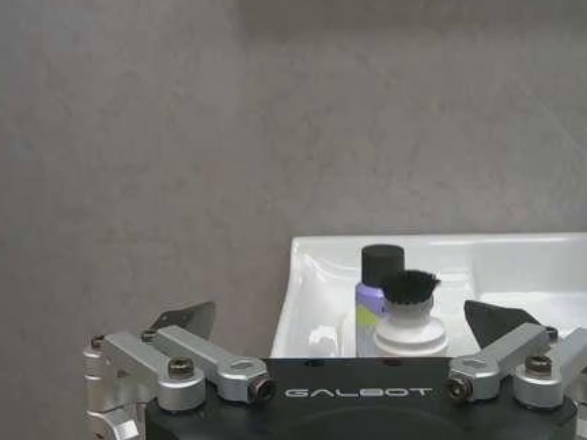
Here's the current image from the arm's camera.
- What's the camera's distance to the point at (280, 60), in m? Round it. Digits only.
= 0.62
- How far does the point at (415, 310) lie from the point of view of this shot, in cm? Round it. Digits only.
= 28
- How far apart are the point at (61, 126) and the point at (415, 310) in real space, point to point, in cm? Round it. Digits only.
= 53
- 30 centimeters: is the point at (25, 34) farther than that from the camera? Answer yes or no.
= yes
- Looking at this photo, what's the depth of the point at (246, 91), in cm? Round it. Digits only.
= 63
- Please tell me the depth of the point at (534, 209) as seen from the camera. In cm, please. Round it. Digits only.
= 64
